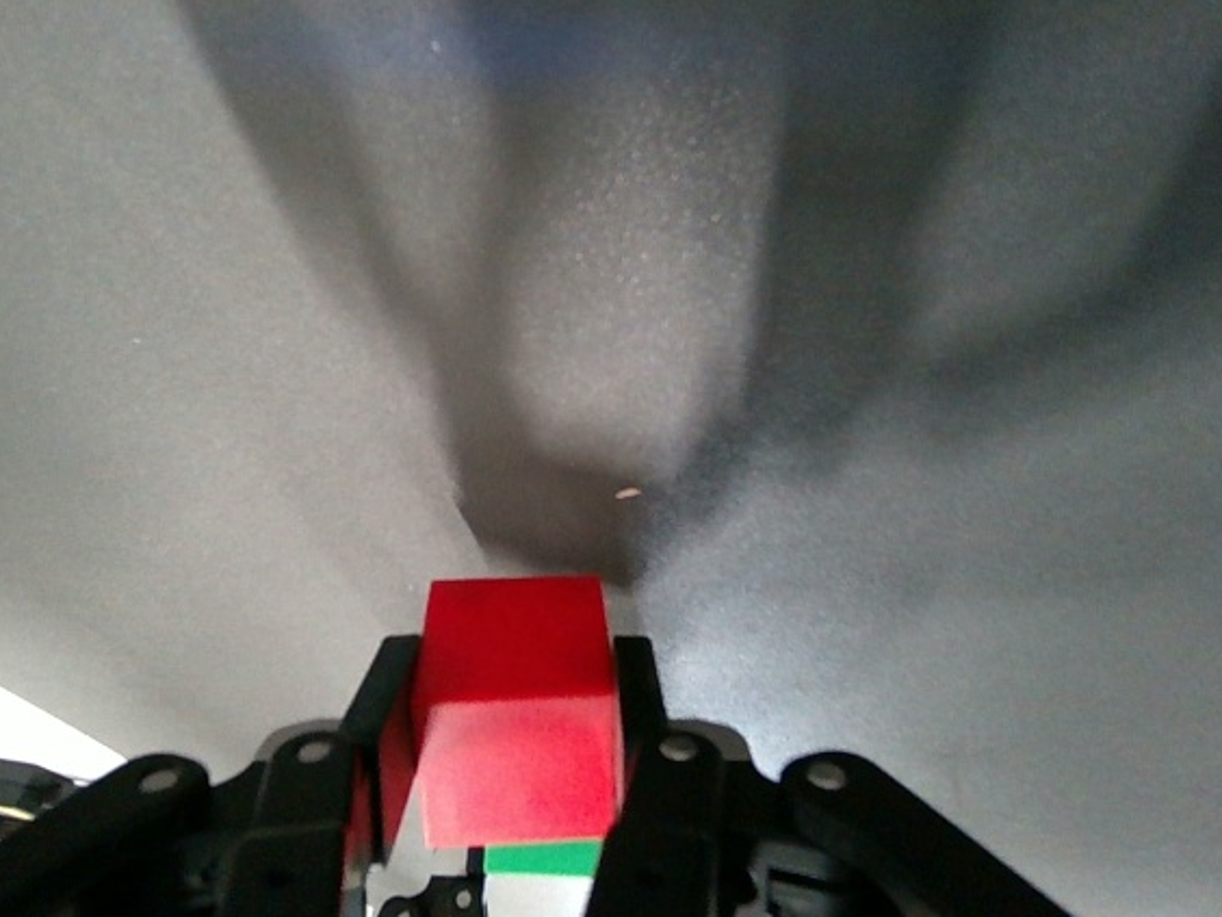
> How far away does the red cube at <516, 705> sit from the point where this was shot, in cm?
13.8cm
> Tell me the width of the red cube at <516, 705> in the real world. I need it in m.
0.034m
